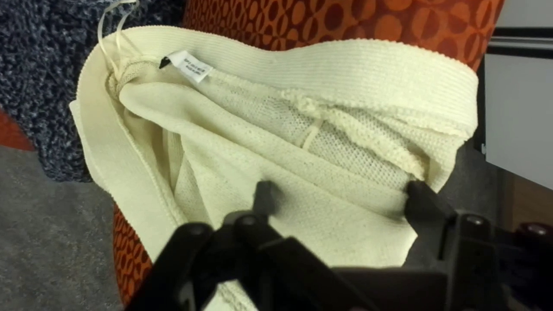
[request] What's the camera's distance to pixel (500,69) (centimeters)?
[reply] around 110.9 cm
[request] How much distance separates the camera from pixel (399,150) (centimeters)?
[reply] around 14.7 cm
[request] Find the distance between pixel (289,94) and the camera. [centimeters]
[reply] around 15.7 cm
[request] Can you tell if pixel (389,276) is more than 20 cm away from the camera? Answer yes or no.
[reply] no
